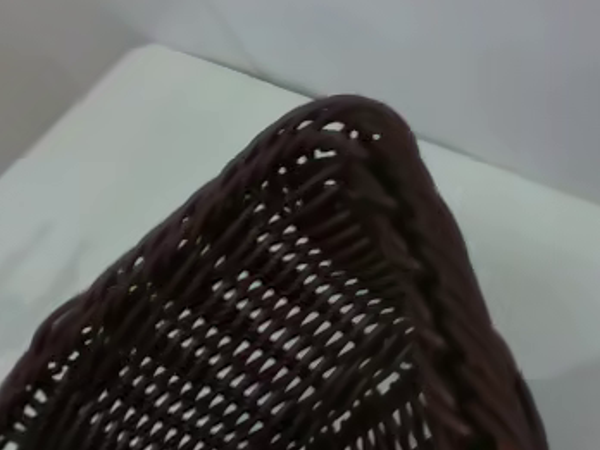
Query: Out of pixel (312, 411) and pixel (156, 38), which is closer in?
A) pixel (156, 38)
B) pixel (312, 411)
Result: B
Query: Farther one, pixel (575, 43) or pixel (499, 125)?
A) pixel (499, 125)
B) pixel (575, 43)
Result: A
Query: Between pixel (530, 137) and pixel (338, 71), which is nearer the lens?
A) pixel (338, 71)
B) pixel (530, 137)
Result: B
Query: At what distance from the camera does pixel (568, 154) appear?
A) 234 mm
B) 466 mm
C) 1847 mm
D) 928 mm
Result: B
